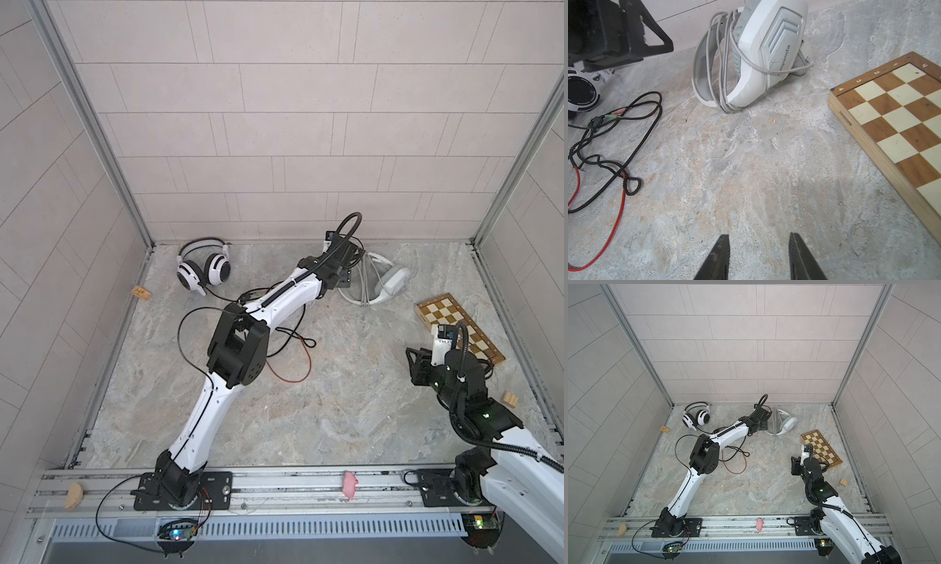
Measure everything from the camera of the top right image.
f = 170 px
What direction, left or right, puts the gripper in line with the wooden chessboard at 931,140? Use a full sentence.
To bring the tool in line with the wooden chessboard at 931,140, nudge it right.

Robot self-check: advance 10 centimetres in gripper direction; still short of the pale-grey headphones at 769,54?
yes

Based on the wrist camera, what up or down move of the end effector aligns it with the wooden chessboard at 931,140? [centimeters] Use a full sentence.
The tool-frame vertical offset from the gripper line to the wooden chessboard at 931,140 comes out to 1.7 centimetres up.

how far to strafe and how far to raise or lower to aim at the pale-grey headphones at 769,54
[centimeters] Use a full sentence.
To aim the arm at the pale-grey headphones at 769,54, jog it 1.6 centimetres to the right and 8.8 centimetres up.

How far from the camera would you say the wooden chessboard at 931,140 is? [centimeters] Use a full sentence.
The range from the camera to the wooden chessboard at 931,140 is 16.9 centimetres.

